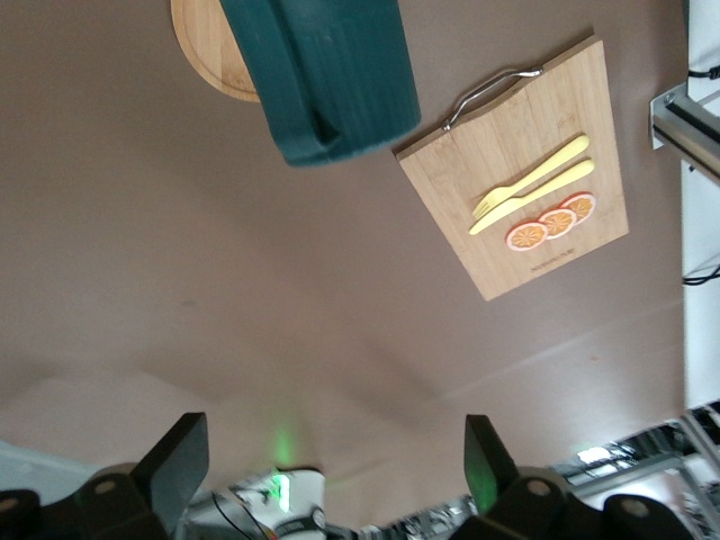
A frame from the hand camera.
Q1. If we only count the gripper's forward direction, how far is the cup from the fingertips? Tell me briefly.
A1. 2.7 cm from the fingertips.

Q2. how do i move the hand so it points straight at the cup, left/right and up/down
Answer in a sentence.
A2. The move is 0.4 cm to the left and 14.3 cm up.

